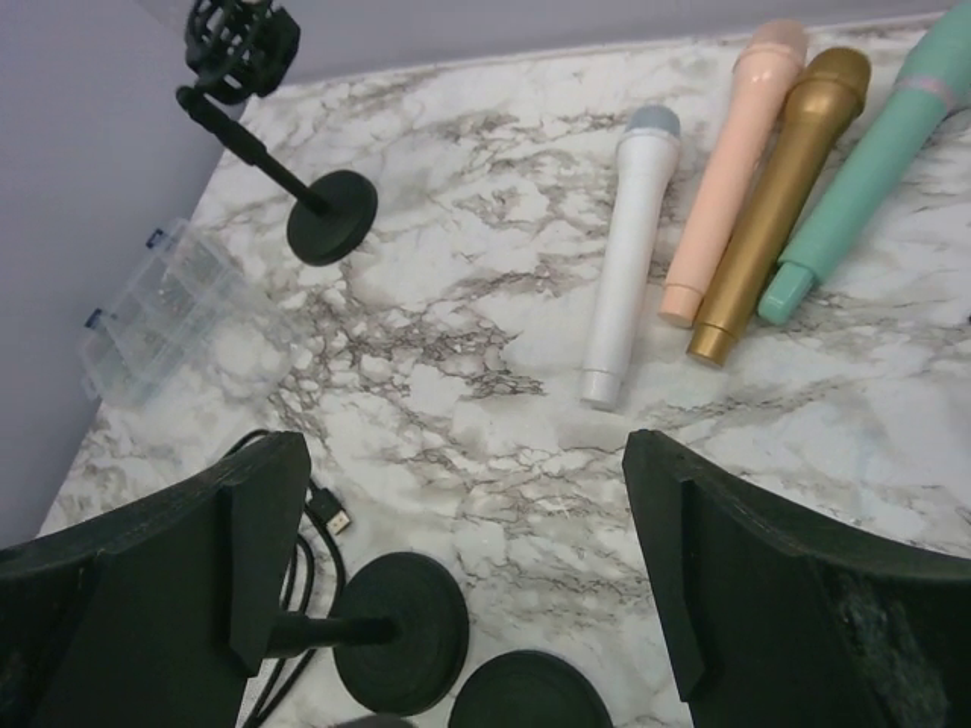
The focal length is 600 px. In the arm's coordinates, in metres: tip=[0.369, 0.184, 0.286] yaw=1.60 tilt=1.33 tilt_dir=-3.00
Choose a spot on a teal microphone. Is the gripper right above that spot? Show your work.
Teal microphone: at (932, 84)
Going straight down, the gripper lands at: (667, 562)
Offset right in the image ≈ 0.206 m
Offset up in the image ≈ 0.265 m
Image right, in the arm's axes = (cos(yaw), sin(yaw)) = (cos(1.60), sin(1.60)) = (-0.029, 1.000)
Image up, in the arm's axes = (-sin(yaw), cos(yaw)) = (-1.000, -0.029)
Move = offset right × image right + offset up × image up = 0.206 × (-0.029, 1.000) + 0.265 × (-1.000, -0.029) = (-0.271, 0.198) m
New position = tip + move = (0.369, 0.184) + (-0.271, 0.198) = (0.098, 0.382) m
Length of the move = √((-0.271)² + 0.198²) = 0.336 m
Lined up (within 0.02 m)? 0.336 ≥ 0.02, so no
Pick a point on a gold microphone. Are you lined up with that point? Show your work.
Gold microphone: at (827, 97)
Going straight down, the gripper lands at: (667, 562)
Offset right in the image ≈ 0.150 m
Offset up in the image ≈ 0.279 m
Image right, in the arm's axes = (cos(yaw), sin(yaw)) = (cos(1.60), sin(1.60)) = (-0.029, 1.000)
Image up, in the arm's axes = (-sin(yaw), cos(yaw)) = (-1.000, -0.029)
Move = offset right × image right + offset up × image up = 0.150 × (-0.029, 1.000) + 0.279 × (-1.000, -0.029) = (-0.283, 0.142) m
New position = tip + move = (0.369, 0.184) + (-0.283, 0.142) = (0.086, 0.326) m
Length of the move = √((-0.283)² + 0.142²) = 0.317 m
Lined up (within 0.02 m)? 0.317 ≥ 0.02, so no
